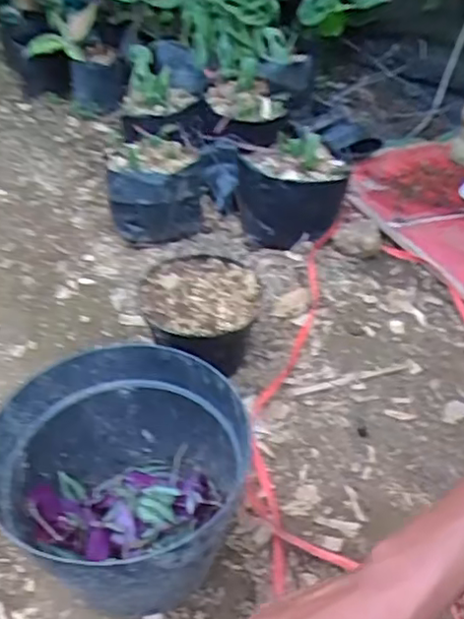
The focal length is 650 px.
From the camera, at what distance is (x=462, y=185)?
45.53 inches

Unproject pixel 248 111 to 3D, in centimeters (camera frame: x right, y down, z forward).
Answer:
(2.9, -34.3, 112.1)

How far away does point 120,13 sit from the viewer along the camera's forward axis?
1404mm

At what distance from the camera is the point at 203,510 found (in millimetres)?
592

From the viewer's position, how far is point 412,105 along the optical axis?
139.8 cm

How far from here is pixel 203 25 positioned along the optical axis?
117.5 centimetres

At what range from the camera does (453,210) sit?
113.0cm

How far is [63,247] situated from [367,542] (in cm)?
62.6

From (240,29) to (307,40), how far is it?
23.7cm

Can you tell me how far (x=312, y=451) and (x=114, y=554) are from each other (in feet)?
0.816

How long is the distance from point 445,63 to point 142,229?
84.8 centimetres

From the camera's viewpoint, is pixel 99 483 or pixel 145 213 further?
pixel 145 213

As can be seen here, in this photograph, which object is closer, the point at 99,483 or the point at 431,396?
the point at 99,483

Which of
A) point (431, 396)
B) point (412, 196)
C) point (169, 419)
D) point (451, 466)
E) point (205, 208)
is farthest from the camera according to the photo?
point (412, 196)

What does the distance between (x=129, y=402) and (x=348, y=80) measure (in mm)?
1133

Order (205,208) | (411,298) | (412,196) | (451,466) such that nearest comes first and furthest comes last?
1. (451,466)
2. (411,298)
3. (205,208)
4. (412,196)

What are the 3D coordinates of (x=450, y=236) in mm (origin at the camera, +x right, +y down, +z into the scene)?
(353, -118, 1063)

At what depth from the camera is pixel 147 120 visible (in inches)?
42.30

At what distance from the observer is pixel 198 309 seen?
0.737 meters

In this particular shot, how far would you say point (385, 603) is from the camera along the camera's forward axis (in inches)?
15.15

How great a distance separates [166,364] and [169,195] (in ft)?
1.343

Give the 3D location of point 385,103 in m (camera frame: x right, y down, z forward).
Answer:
(0.325, -0.436, 1.384)

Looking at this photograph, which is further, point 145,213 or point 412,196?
point 412,196
